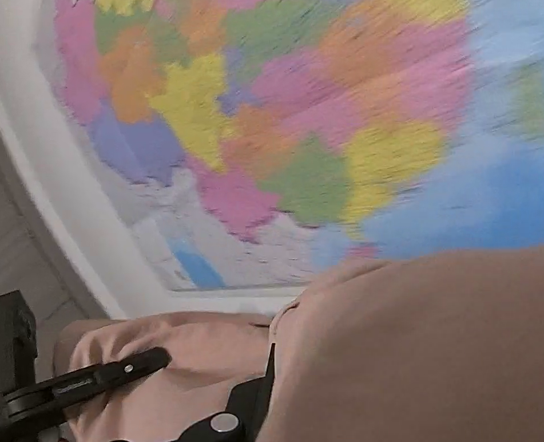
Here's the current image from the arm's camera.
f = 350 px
Estimate how far from the lens the point at (43, 292) is.
approximately 109.8 centimeters

The point at (369, 190) and the point at (429, 110): which of them is farther from the lens?
the point at (369, 190)

Estimate the real-world distance between the point at (369, 190) and the point at (455, 192).
approximately 7.0 centimeters

From where this photo was taken, how far away is the point at (218, 158)?
approximately 36.5 centimeters

From where this photo was taken, how far away is the point at (455, 192)?
approximately 21.7 centimeters

